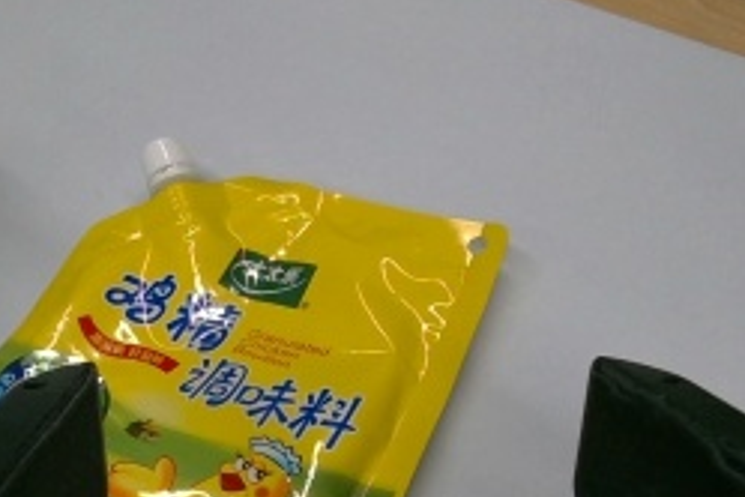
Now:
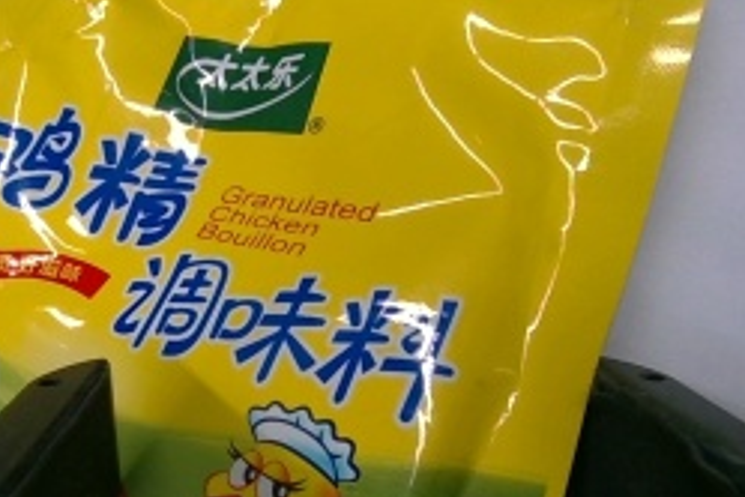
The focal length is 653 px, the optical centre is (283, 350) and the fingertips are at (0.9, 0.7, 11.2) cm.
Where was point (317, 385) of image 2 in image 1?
[287, 430]
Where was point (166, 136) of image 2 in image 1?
[222, 297]
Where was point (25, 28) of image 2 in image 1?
[152, 229]
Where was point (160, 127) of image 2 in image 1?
[219, 292]
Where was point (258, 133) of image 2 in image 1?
[273, 304]
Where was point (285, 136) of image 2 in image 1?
[287, 308]
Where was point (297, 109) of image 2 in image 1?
[296, 295]
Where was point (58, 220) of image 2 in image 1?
[155, 331]
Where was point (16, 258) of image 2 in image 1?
[128, 348]
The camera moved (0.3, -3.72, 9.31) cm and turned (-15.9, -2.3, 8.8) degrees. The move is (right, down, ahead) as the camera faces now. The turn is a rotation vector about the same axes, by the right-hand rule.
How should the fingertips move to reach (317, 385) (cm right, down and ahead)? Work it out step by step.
In image 1: (287, 430)
Lens distortion: small
Corrected for the turn = (287, 430) rotated by (15.9, 2.3, -8.8) degrees = (312, 245)
Shift in y = 245 - 385 = -140 px
Pixels from centre = 245 - 350 = -105 px
Depth = (focal length * move down - pixels from centre * move ahead) / shift = (653 * (-3.72) - (-105) * 9.31) / (-140) = (-2429.16 - (-977.55)) / (-140) = -1451.61 / (-140) = 10.4 cm
Right of the camera = (x - centre x) * depth / focal length = (317 - 283) * 10.4 / 653 = 0.5 cm
Down from the camera = (y - centre y) * depth / focal length = (385 - 350) * 10.4 / 653 = 0.6 cm
Offset = (right, down, depth) - fingertips = (0.5, 0.6, 10.4) - (0.9, 0.7, 11.2) = (-0.4, -0.1, -0.8) cm
Would closing now pinch that exact spot? yes
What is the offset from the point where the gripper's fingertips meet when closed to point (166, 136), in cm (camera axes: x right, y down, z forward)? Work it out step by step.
In image 1: (222, 297)
Lens distortion: small
Corrected for the turn = (222, 297) rotated by (15.9, 2.3, -8.8) degrees = (223, 115)
Shift in x = 223 - 166 = 57 px
Pixels from centre = 223 - 283 = -60 px
Depth = (focal length * move right - pixels from centre * move ahead) / shift = (653 * 0.3 - (-60) * 9.31) / 57 = (195.9 - (-558.6)) / 57 = 754.5 / 57 = 13.2 cm
Right of the camera = (x - centre x) * depth / focal length = (166 - 283) * 13.2 / 653 = -2.4 cm
Down from the camera = (y - centre y) * depth / focal length = (136 - 350) * 13.2 / 653 = -4.3 cm
Offset = (right, down, depth) - fingertips = (-2.4, -4.3, 13.2) - (0.9, 0.7, 11.2) = (-3.3, -5.0, 2.0) cm
Would closing now pinch that exact spot? no
